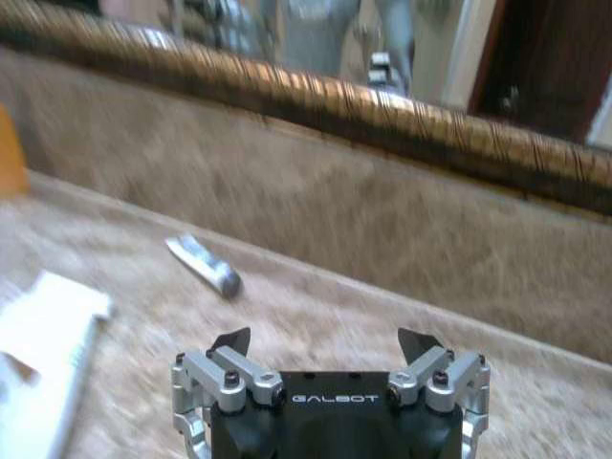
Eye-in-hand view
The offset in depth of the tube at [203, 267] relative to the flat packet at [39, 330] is 4.6in.
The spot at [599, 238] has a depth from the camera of 13.8in.
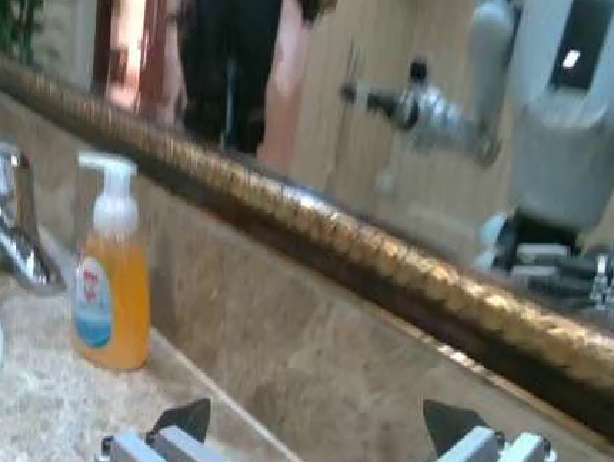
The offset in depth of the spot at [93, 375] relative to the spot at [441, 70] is -74.0in.
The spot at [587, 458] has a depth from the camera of 11.5in.
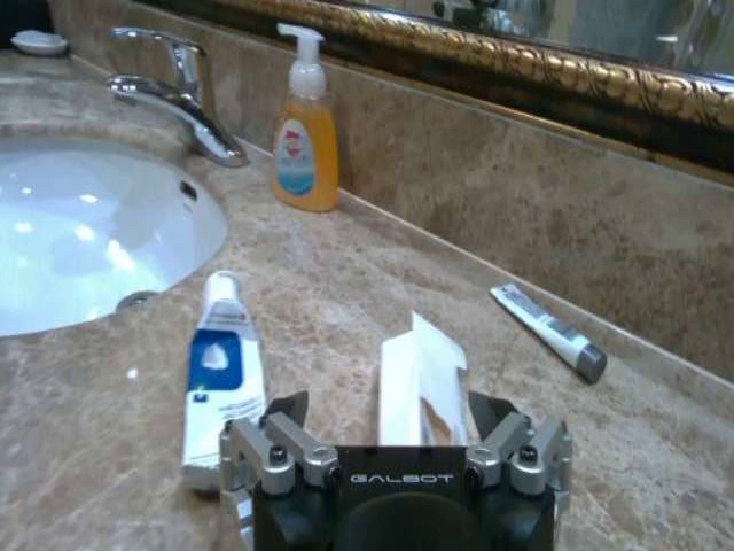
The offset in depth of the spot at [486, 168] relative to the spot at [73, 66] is -17.3in.
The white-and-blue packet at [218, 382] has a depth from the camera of 9.5in.
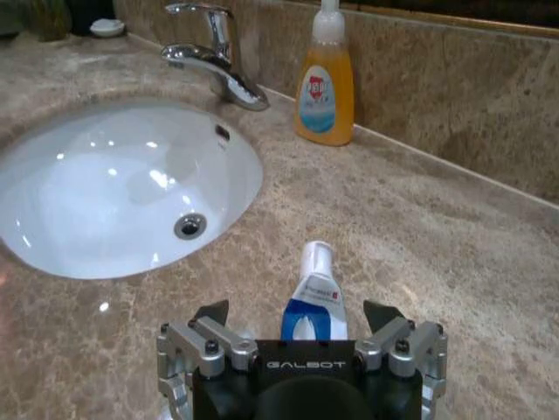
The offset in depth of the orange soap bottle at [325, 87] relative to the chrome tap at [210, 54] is -3.6in.
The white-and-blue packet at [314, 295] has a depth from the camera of 7.8in.
